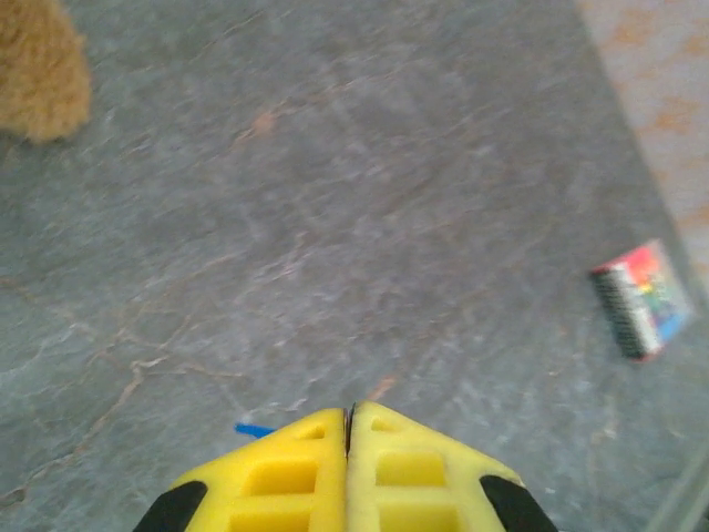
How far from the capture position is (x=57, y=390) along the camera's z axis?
0.167 m

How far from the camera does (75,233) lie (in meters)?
0.186

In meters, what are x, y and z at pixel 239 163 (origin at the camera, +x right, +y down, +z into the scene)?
(-0.060, -0.057, 0.240)

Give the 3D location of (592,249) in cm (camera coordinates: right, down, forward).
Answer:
(24.1, -1.7, 42.8)

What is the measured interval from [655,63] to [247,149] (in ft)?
2.110

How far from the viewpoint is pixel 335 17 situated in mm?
321

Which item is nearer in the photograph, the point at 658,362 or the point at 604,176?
the point at 658,362

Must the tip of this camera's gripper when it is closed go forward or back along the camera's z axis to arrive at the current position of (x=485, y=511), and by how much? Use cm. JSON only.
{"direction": "back", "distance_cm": 3.8}

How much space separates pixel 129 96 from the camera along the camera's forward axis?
0.217m

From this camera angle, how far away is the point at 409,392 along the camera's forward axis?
0.843ft

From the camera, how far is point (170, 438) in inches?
7.20

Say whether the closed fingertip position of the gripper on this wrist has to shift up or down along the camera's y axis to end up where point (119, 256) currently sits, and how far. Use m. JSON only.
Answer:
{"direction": "up", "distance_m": 0.039}

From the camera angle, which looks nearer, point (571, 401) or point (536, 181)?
point (571, 401)

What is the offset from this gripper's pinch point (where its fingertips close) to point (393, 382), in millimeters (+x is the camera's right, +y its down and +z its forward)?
(25, 33, 160)

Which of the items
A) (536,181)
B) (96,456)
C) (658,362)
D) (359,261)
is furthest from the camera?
(658,362)

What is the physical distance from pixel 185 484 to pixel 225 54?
0.834 feet

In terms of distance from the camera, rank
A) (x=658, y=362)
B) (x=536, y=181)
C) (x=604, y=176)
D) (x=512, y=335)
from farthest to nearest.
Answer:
(x=604, y=176), (x=658, y=362), (x=536, y=181), (x=512, y=335)

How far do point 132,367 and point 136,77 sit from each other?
0.480ft

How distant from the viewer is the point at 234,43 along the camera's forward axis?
0.860ft

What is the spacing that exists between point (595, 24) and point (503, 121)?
408 mm

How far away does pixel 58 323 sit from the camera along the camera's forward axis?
6.82 inches

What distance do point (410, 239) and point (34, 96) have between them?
213 mm

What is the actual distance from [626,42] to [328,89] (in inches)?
22.49

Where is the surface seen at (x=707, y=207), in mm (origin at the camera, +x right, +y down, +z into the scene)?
(488, -81, 588)

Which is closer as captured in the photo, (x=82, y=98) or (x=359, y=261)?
(x=82, y=98)

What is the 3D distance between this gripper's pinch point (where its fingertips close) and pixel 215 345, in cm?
12.8

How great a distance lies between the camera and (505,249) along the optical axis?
351 millimetres
